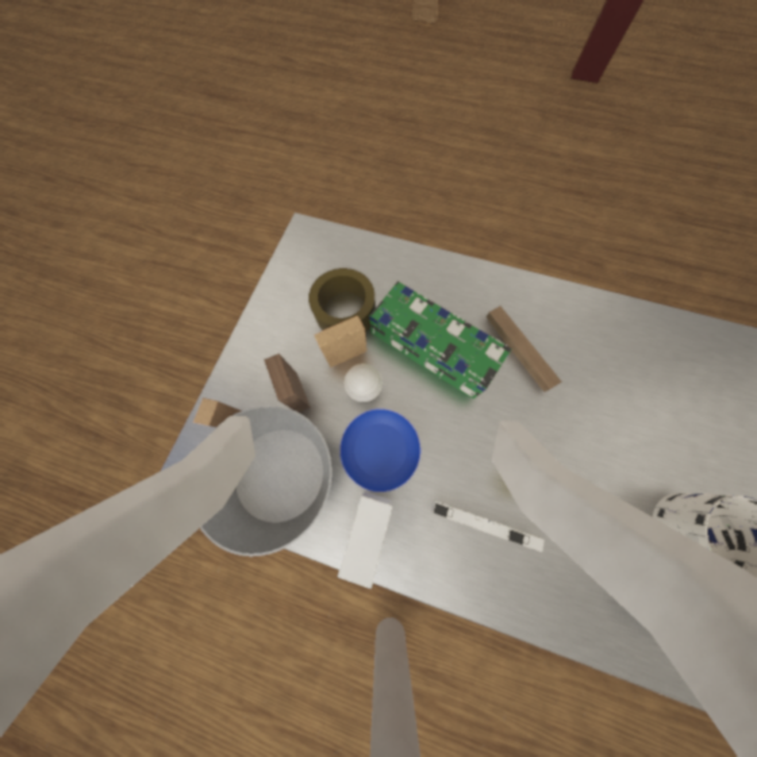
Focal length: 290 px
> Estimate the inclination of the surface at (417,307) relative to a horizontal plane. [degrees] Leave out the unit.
0
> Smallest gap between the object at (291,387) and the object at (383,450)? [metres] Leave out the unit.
0.069
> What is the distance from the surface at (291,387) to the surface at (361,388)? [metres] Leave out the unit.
0.095
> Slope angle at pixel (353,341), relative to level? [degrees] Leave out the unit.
90
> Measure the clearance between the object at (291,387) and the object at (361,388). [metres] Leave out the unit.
0.061
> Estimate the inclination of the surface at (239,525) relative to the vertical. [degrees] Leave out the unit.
19
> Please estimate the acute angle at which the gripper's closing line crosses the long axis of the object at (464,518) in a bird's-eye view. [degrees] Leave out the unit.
18
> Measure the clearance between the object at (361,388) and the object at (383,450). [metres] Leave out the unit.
0.014
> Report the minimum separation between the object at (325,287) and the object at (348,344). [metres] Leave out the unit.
0.010
